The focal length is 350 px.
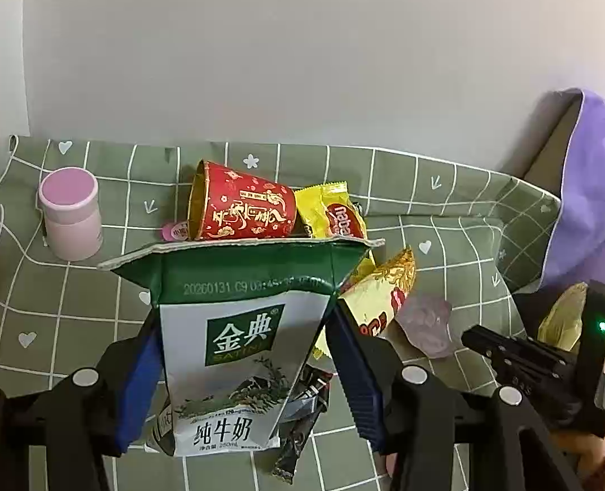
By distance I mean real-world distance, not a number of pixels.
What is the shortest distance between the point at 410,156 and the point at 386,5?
0.153 metres

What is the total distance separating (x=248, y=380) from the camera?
0.117m

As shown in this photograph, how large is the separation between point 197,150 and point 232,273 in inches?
9.77

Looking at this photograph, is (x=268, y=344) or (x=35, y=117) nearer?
(x=268, y=344)

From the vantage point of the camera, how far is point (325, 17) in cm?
24.0

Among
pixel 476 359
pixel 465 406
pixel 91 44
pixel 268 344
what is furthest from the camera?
pixel 476 359

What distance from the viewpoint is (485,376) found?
0.339 m

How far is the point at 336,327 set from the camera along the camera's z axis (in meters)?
0.107

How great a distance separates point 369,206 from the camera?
1.158ft

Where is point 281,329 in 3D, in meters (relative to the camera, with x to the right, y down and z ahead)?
(-0.006, 0.026, 0.105)

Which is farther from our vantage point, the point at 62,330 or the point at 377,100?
the point at 377,100

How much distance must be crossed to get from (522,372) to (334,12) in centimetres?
32.0

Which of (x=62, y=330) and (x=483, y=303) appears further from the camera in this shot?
(x=483, y=303)

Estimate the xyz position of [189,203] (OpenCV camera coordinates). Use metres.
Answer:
(-0.104, -0.038, 0.306)

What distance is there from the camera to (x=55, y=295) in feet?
0.732

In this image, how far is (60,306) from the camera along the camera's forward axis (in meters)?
0.221

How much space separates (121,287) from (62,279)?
0.052 metres

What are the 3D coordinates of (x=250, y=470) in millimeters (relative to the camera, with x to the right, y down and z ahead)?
(-30, 159, 205)

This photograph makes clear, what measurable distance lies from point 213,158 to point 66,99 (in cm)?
15.1

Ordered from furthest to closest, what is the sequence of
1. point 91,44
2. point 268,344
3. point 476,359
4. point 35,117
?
1. point 476,359
2. point 35,117
3. point 91,44
4. point 268,344

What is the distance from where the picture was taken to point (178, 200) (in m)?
0.310

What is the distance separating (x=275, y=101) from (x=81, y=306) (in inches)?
9.51

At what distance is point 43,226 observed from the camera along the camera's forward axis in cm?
23.8
